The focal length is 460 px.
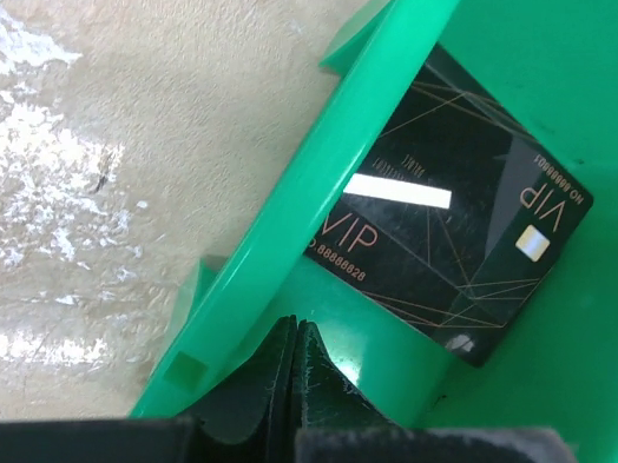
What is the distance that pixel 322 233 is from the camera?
0.139 metres

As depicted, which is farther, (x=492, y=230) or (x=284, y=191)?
(x=492, y=230)

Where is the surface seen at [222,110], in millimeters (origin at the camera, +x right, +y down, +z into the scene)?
(-29, -41, 157)

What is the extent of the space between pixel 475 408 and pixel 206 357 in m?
0.116

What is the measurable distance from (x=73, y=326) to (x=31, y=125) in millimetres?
66

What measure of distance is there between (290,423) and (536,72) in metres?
0.130

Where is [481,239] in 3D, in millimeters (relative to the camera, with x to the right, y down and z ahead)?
(58, 3, 151)

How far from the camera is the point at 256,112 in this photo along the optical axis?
0.524ft

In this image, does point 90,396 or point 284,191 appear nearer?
point 284,191

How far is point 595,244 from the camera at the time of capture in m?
0.154

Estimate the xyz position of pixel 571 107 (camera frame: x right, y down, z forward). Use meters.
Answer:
(0.086, -0.040, 0.148)

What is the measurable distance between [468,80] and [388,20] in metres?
0.068

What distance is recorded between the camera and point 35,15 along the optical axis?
142mm

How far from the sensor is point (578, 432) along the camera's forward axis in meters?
0.123

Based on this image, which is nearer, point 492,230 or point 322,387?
point 322,387

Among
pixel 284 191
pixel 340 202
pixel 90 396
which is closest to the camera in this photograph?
pixel 284 191

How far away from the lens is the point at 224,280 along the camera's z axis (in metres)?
0.085

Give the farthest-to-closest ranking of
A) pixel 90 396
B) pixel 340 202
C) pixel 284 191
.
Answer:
pixel 90 396
pixel 340 202
pixel 284 191

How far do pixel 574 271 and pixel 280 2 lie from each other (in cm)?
13.6

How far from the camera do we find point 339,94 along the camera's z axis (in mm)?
86

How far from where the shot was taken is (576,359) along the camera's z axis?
13.6cm

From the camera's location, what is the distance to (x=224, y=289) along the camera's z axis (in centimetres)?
8.5

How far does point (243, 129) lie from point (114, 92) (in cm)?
4.2
